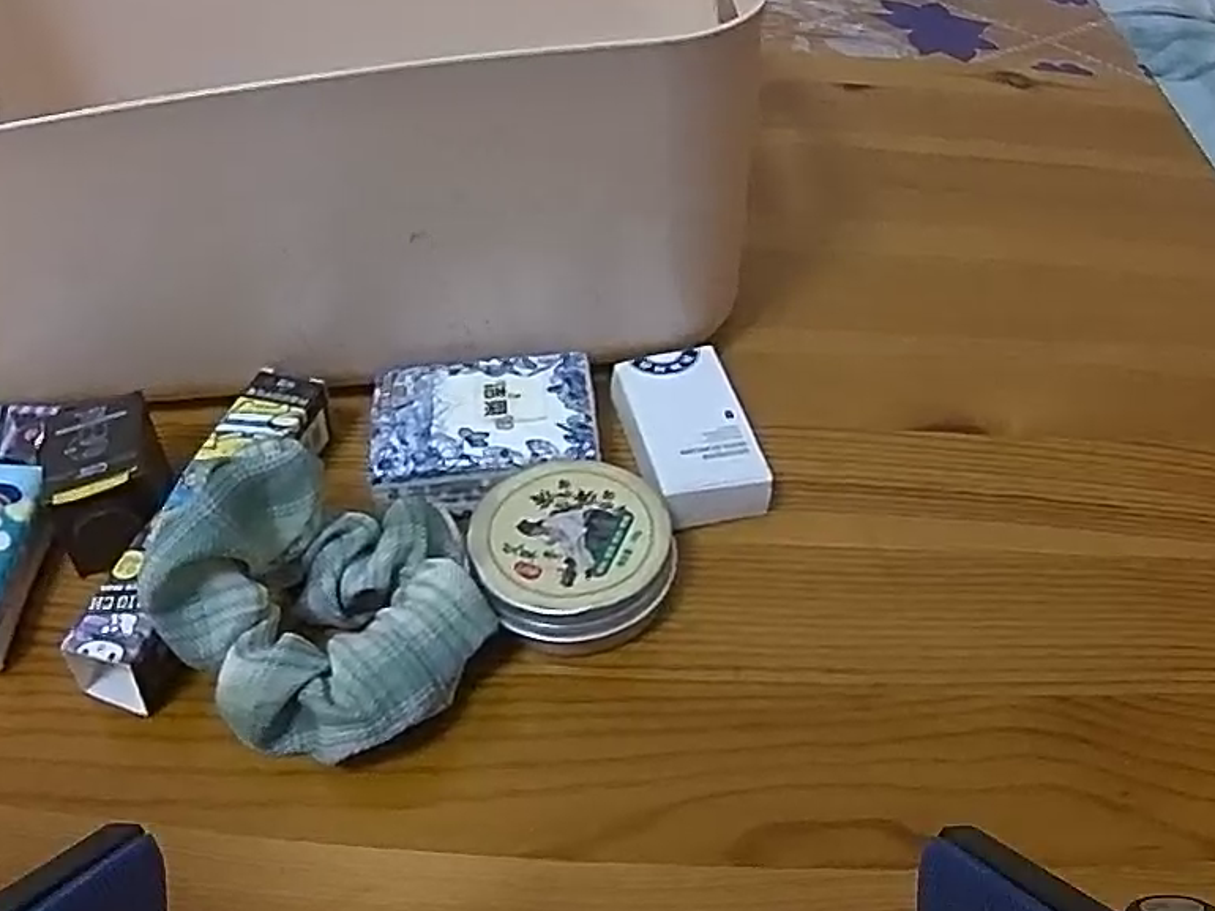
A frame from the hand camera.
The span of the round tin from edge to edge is 2.0 inches.
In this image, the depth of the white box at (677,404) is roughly 13.2 inches.
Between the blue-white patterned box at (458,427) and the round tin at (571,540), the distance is 2.1 inches.
